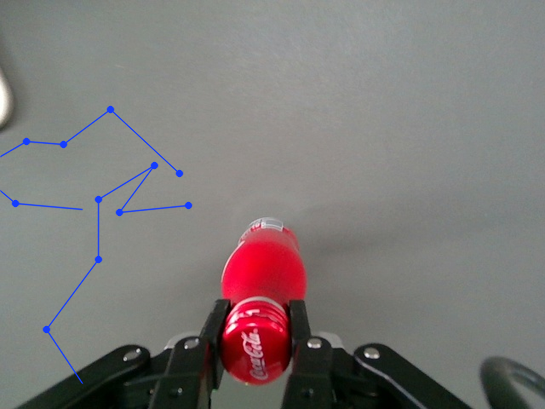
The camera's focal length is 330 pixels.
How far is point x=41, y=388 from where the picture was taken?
About 371 mm.

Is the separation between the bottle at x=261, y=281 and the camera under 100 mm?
No.

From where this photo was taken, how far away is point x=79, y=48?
313 mm or so.

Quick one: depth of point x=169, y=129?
Roughly 324 mm.

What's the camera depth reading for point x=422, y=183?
Maybe 328 mm.

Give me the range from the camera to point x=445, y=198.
It's roughly 330 mm from the lens.

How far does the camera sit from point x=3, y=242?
It's 345 mm away.

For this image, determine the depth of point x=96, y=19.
Maybe 309 mm.

